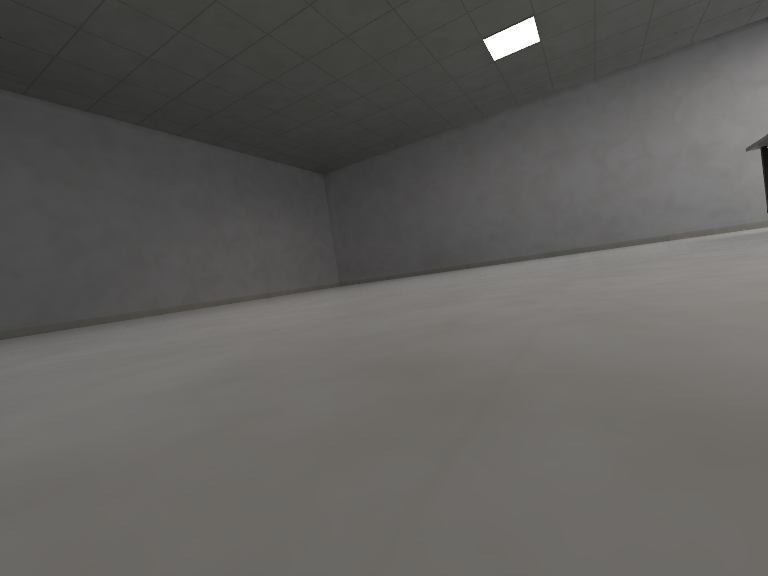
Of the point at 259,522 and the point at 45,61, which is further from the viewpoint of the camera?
the point at 45,61

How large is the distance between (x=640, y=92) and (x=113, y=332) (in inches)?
306.54

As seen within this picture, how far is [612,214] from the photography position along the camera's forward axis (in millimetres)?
6286

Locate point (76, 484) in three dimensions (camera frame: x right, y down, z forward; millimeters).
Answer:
(-160, 102, 186)

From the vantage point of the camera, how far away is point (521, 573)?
9.6 centimetres

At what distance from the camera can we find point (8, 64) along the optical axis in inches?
154.25

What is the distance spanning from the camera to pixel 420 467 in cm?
15.5

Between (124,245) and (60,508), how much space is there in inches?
248.10

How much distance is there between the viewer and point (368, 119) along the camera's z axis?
21.479 ft

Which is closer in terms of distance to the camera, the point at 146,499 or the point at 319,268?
the point at 146,499

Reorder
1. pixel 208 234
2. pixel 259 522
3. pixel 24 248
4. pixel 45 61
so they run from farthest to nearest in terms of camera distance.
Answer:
pixel 208 234 → pixel 24 248 → pixel 45 61 → pixel 259 522

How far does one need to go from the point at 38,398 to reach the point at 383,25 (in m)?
4.92

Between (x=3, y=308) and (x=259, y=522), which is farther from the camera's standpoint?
(x=3, y=308)

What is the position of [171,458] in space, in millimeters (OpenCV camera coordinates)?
(-120, 96, 201)

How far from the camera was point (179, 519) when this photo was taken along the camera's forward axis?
0.467ft

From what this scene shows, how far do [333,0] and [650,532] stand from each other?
4.73m

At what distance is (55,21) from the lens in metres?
3.45

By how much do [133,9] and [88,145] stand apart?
241.6 centimetres

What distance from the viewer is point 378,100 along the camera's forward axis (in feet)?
19.35

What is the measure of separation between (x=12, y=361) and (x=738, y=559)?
144.3 cm

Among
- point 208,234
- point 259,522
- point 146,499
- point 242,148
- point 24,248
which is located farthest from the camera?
point 242,148

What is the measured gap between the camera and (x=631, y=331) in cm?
33.5

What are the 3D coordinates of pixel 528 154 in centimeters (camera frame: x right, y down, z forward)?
(277.8, -256.7, 686.9)
